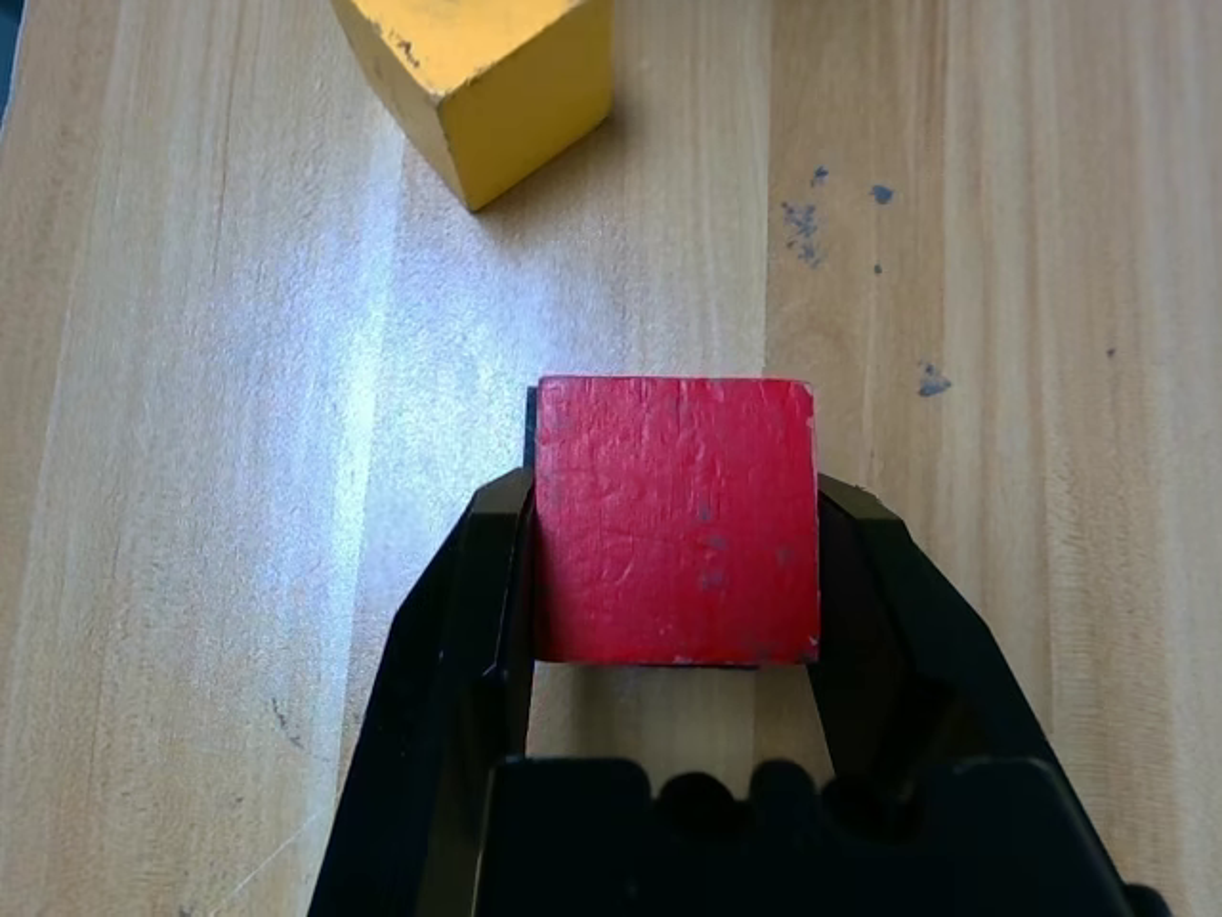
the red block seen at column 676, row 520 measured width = 4 centimetres
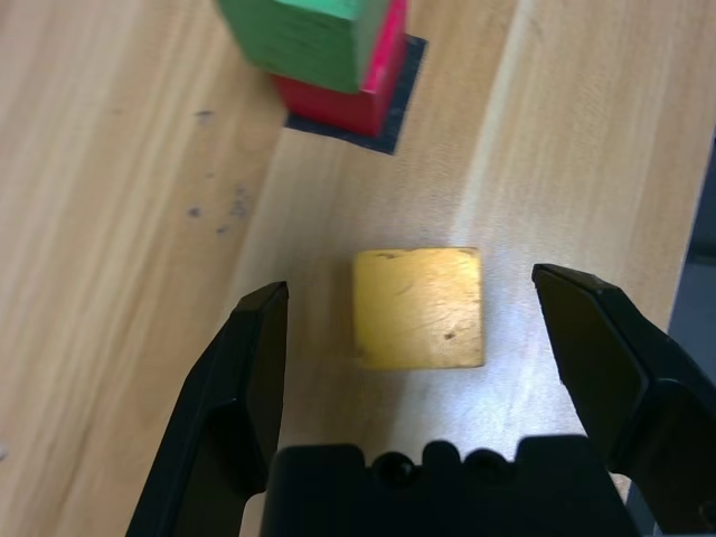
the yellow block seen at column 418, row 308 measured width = 4 centimetres
